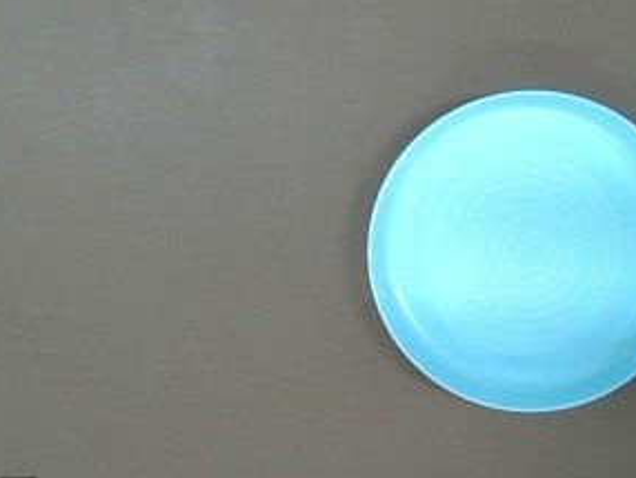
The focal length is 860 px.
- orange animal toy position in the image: not in this picture
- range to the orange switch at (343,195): no orange switch visible
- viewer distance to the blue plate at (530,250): 50 cm
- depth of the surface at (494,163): 50 cm
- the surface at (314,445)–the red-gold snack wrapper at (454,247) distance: no red-gold snack wrapper in this image
